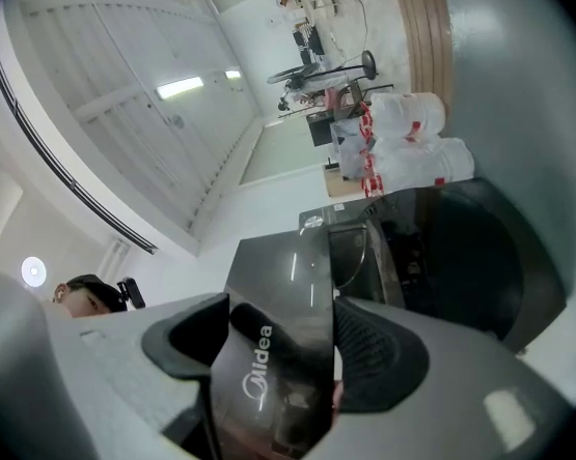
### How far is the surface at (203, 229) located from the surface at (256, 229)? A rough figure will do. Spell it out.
three feet

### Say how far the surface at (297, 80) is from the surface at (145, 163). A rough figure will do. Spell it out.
seven feet

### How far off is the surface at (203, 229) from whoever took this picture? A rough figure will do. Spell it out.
seven feet

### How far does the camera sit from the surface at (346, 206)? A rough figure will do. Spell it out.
two feet

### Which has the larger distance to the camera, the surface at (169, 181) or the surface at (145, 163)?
the surface at (169, 181)

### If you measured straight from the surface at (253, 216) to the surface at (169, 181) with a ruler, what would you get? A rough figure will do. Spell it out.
four feet

